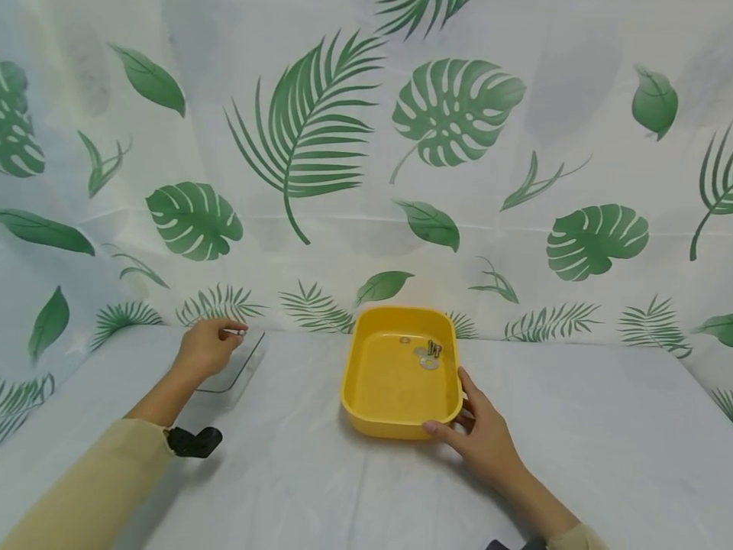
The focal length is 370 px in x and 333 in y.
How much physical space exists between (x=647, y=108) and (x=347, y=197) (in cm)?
38.1

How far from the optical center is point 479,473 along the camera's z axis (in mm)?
421

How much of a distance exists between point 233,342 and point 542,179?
19.64 inches

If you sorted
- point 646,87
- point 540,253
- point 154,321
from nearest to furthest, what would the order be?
point 646,87 → point 540,253 → point 154,321

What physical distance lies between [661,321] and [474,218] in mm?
420

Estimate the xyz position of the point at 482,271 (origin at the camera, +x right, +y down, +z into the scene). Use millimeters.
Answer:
(185, -6, 574)

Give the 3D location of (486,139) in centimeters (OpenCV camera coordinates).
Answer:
(14.9, -18.6, 44.6)

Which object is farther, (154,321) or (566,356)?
(154,321)

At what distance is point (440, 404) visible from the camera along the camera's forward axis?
549 mm

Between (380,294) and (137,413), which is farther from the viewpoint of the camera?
(380,294)

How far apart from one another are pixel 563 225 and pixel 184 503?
61.3 cm

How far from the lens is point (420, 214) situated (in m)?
0.528

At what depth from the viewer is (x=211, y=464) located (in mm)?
484

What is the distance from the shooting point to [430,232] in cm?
54.2

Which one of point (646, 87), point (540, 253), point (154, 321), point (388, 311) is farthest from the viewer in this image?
point (154, 321)

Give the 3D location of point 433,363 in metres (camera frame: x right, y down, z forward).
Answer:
(0.114, 0.166, 0.621)

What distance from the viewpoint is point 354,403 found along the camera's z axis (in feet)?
1.775

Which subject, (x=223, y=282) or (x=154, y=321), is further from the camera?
(x=154, y=321)

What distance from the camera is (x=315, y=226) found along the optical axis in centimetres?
55.9

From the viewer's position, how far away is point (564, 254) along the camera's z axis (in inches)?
21.03

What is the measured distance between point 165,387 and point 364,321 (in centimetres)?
28.7

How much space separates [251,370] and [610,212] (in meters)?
0.602

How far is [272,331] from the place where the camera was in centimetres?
69.5
